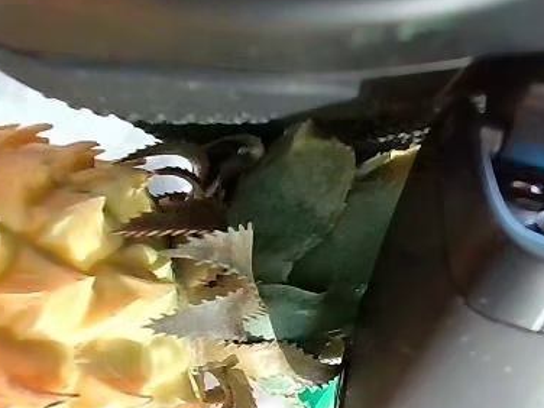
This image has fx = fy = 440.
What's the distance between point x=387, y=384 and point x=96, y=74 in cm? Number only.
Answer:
6.1
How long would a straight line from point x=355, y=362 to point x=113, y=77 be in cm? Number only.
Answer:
5.8
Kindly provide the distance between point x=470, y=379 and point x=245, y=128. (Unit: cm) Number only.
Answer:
6.2
